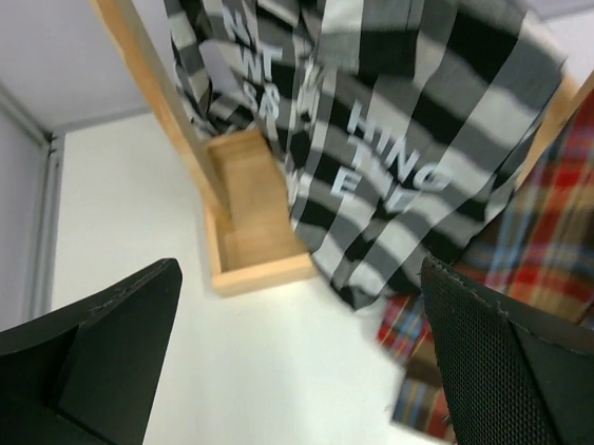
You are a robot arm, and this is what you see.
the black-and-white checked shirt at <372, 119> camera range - 35 cm.
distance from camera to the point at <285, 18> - 34 cm.
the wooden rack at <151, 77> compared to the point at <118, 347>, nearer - The point at <118, 347>.
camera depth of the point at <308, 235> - 51 cm.
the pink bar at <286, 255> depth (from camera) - Not in this picture.
